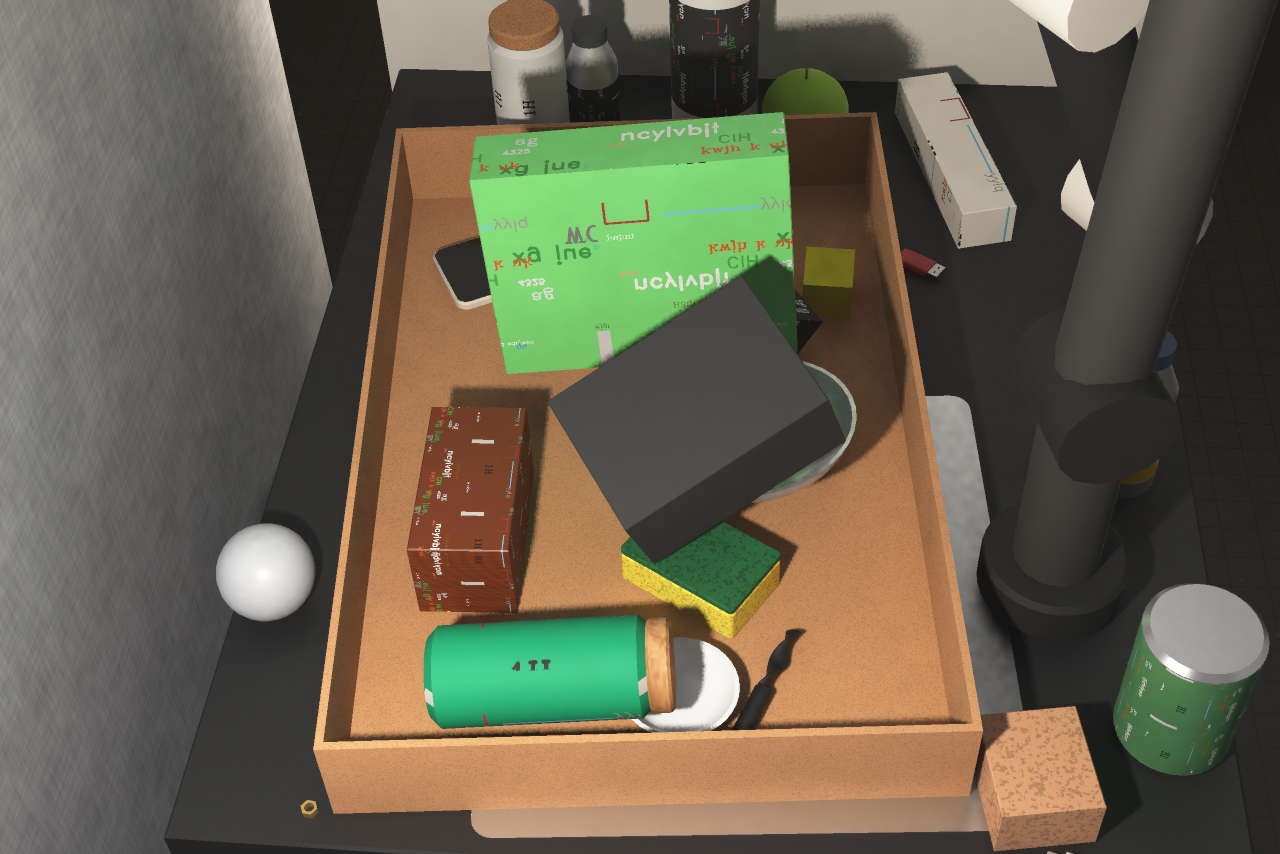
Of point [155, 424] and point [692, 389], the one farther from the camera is point [155, 424].
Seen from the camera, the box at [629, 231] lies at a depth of 46.6 inches.
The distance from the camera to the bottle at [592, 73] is 57.3 inches.
